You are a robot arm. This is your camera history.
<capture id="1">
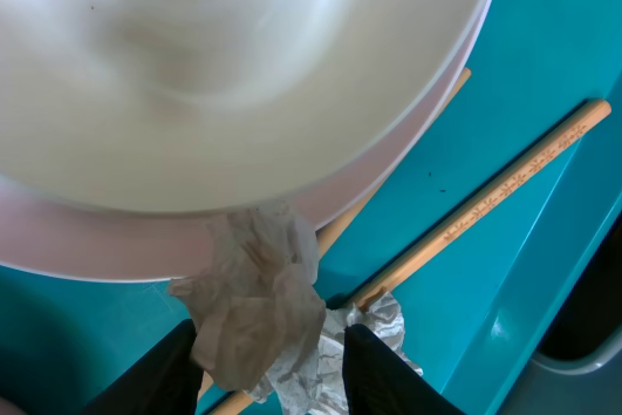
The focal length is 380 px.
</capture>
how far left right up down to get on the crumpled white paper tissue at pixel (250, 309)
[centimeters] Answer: Left: 0.4cm, up: 1.6cm
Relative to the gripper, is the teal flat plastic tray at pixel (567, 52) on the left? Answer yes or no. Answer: No
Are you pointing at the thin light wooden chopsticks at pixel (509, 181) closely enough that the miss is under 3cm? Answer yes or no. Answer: No
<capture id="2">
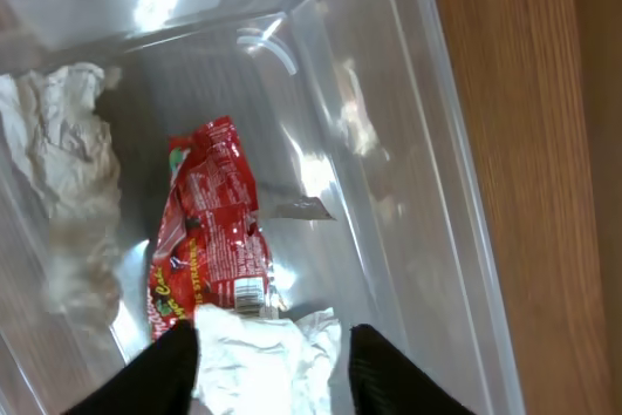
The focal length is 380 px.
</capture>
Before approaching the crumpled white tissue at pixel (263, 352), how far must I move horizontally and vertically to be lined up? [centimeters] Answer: Left: 0.5cm, down: 8.9cm
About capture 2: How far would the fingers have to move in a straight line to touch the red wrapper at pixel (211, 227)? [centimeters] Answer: 11.3cm
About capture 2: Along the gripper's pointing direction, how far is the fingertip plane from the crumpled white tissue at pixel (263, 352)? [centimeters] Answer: 7.8cm
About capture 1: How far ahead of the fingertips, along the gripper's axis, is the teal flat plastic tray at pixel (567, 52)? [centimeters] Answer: 6.7cm
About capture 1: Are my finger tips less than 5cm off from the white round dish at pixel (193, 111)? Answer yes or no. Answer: No
